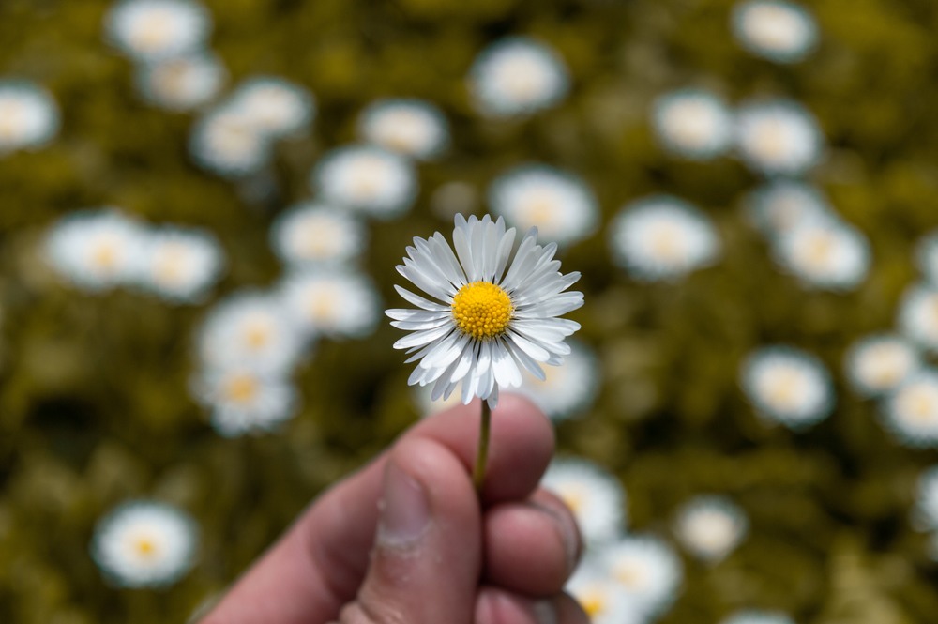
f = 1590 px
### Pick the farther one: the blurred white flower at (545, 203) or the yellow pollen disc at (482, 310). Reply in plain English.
Between the blurred white flower at (545, 203) and the yellow pollen disc at (482, 310), the more distant from the lens is the blurred white flower.

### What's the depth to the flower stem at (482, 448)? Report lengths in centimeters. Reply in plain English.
Looking through the camera, the flower stem at (482, 448) is about 20.2 centimeters away.

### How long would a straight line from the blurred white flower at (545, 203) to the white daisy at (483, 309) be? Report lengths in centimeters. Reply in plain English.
The 3D distance between the blurred white flower at (545, 203) and the white daisy at (483, 309) comes to 19.1 centimeters.

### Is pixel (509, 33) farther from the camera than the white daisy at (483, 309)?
yes

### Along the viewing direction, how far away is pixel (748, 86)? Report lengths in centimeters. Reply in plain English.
The distance from the camera to pixel (748, 86) is 43.1 centimeters.

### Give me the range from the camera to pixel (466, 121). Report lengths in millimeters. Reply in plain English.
From the lens, pixel (466, 121) is about 411 millimeters away.

